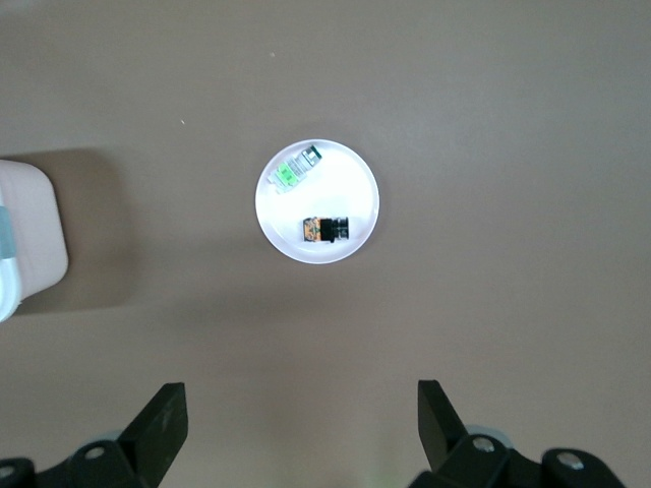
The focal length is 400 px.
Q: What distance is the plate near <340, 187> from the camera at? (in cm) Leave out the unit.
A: 59.8
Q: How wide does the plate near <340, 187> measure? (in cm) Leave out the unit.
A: 18.5
